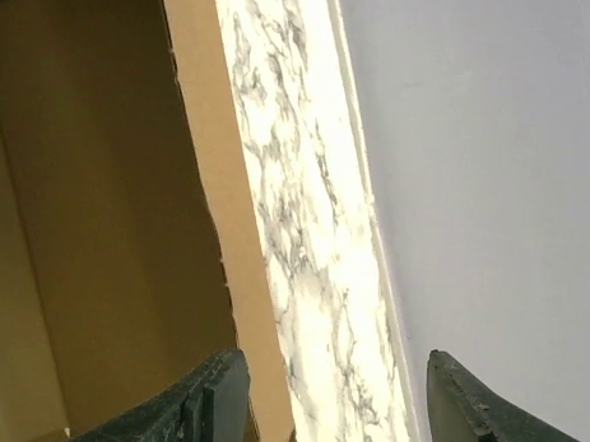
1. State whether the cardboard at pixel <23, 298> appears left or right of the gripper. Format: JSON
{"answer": "left"}
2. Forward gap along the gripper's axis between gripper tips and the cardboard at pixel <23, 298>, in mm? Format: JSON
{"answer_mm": 81}
